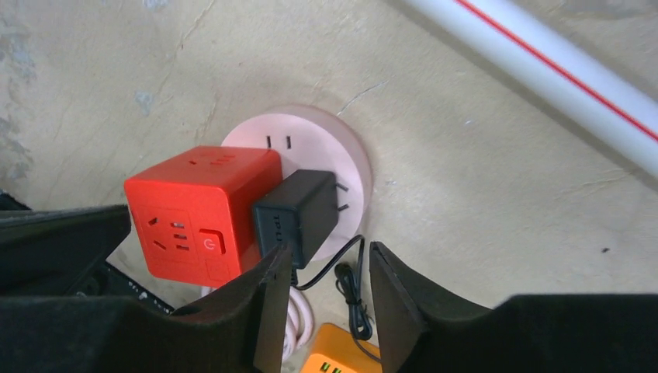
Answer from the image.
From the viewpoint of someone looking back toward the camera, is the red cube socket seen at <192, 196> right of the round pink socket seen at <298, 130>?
Yes.
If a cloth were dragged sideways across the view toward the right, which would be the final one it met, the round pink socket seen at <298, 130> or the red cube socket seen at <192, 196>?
The round pink socket.
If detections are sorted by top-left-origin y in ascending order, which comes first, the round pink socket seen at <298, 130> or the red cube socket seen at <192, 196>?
The round pink socket.
